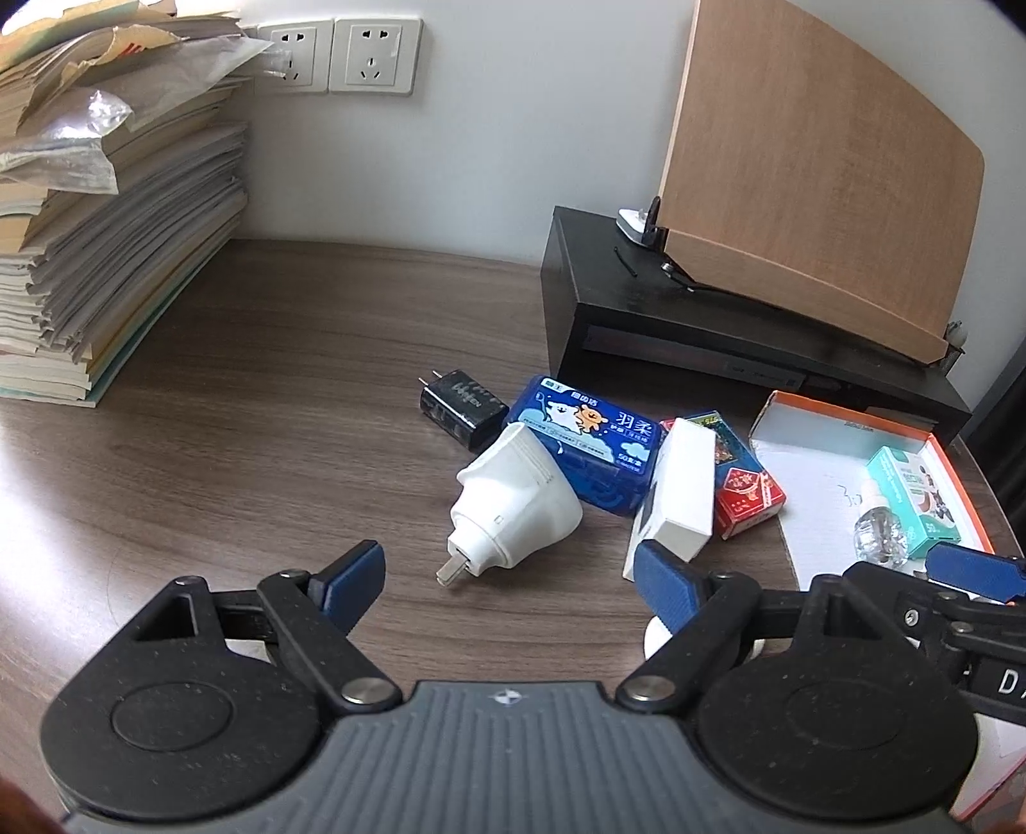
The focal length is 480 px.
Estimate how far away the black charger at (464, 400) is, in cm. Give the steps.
Real span: about 3.7 cm
Endpoints: (442, 429), (479, 383)
Apparent span = sqrt((479 - 442)^2 + (429 - 383)^2) = 59 px
Depth = focal length * real span / apparent span = 480 * 3.7 / 59 = 30.1 cm
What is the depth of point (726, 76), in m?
0.254
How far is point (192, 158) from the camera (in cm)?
29.1
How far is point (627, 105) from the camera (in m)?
0.365
